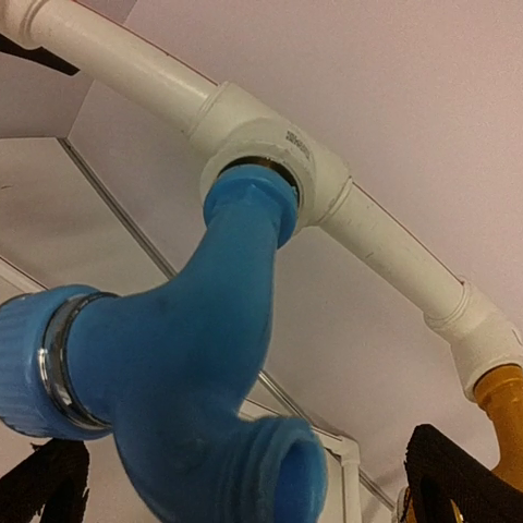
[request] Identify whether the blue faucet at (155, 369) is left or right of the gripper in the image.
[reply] Left
